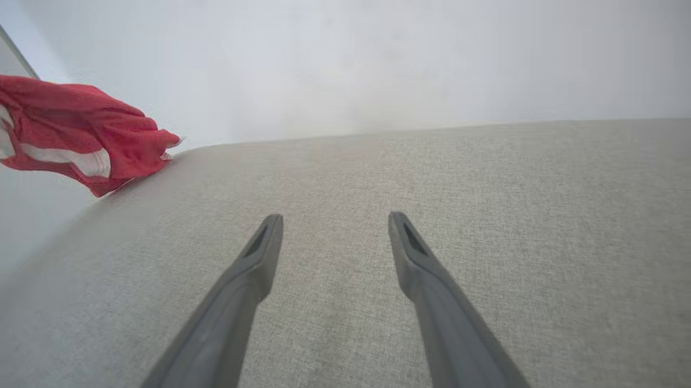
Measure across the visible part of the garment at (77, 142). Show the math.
Actual span: about 13.0 cm
Opposite edges: (67, 175), (96, 88)
Span in the image = sqrt((96 - 67)^2 + (175 - 88)^2) = 92 px
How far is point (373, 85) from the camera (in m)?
0.49
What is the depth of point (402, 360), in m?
0.13
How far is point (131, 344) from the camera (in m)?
0.18
